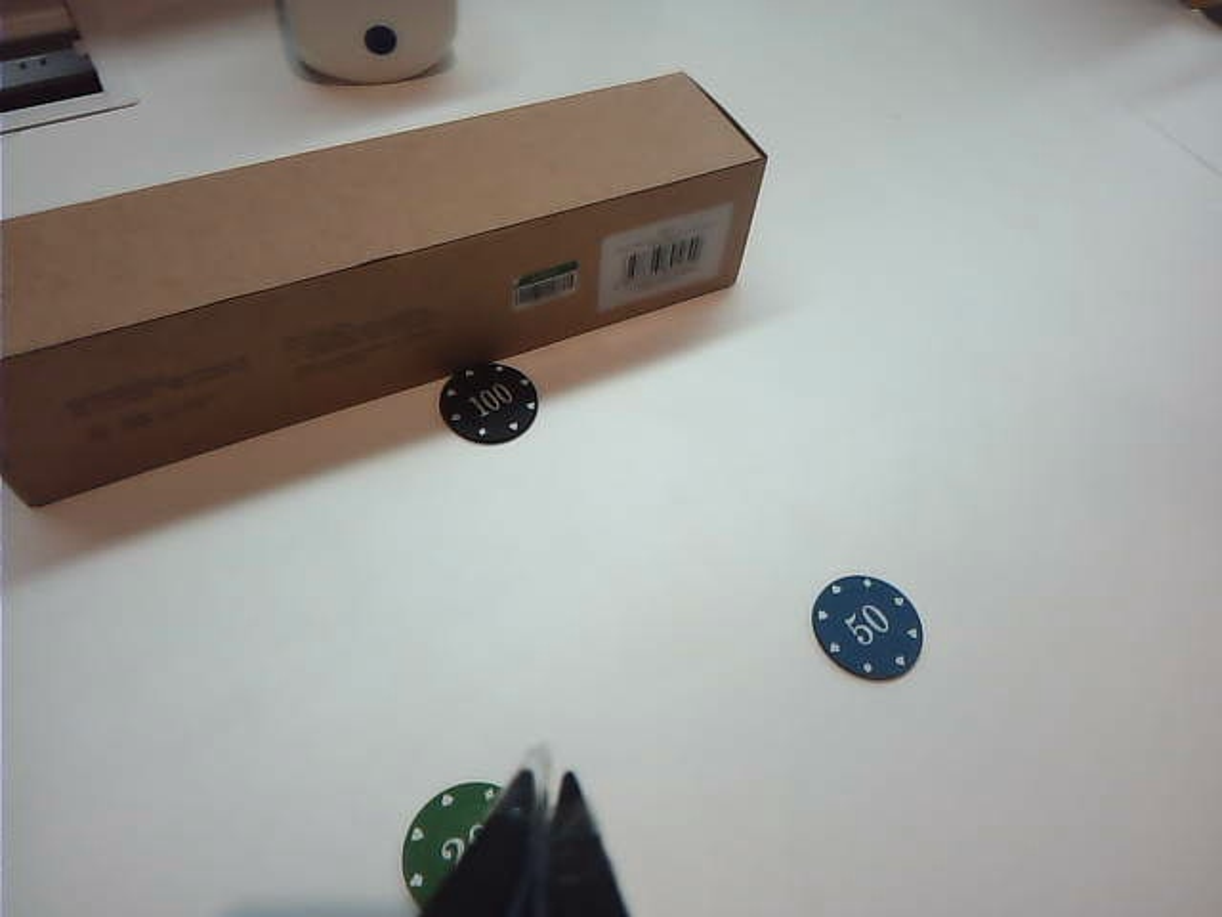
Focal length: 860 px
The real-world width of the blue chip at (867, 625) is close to 3.8 centimeters.
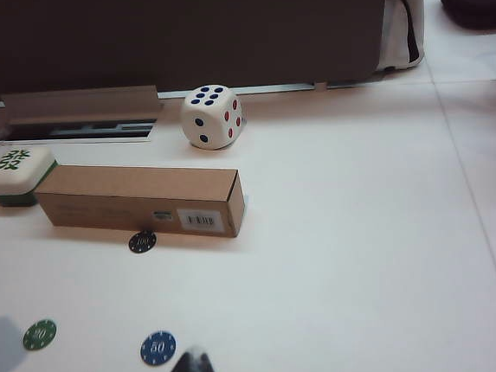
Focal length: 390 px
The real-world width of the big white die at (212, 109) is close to 10.6 centimeters.
